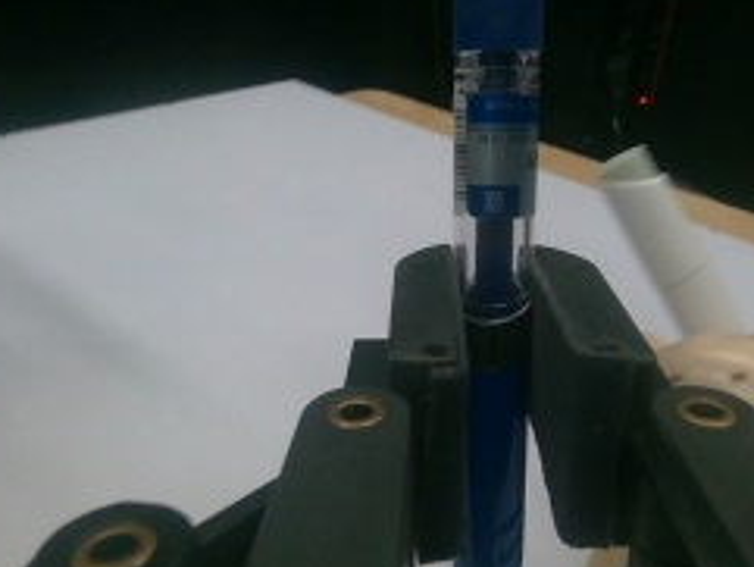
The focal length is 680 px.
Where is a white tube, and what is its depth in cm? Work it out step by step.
Pixel: (664, 236)
Opposite edges: (645, 262), (695, 235)
Size in the image = √((695 − 645)² + (262 − 235)²) = 57 px
Actual size ≈ 1.2 cm
Distance from the camera = focal length × actual size / size in the image = 680 × 1.2 / 57 = 14.3 cm
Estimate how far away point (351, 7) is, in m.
1.33
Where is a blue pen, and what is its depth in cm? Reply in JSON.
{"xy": [486, 252], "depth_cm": 8.5}
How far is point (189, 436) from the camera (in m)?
0.23
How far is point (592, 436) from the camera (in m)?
0.07
